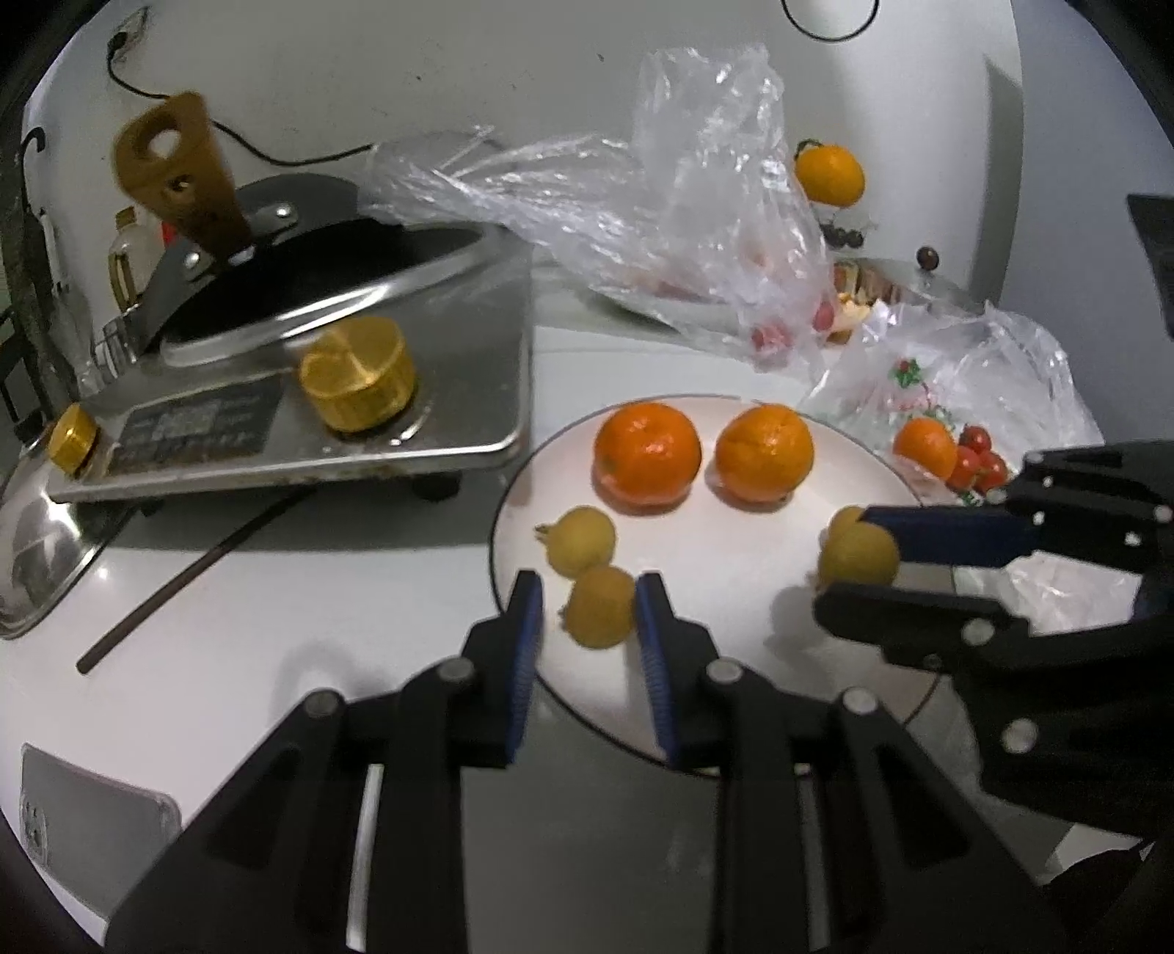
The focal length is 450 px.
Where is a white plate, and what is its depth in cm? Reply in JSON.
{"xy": [735, 571], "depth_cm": 16.7}
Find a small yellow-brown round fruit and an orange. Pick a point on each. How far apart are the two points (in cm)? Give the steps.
Small yellow-brown round fruit: pixel (596, 614), depth ≈ 13.2 cm
Orange: pixel (764, 455), depth ≈ 16.8 cm
Offset in the image plane ≈ 8.4 cm
Depth offset = 16.8 - 13.2 = 3.6 cm
Total distance = √(offset in the image plane² + depth offset²) = √(8.4² + 3.6²) = 9.1 cm
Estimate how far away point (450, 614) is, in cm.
16.2
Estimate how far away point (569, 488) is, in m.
0.186
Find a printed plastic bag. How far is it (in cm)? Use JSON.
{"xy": [690, 223], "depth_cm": 27.8}
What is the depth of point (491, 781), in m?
0.113
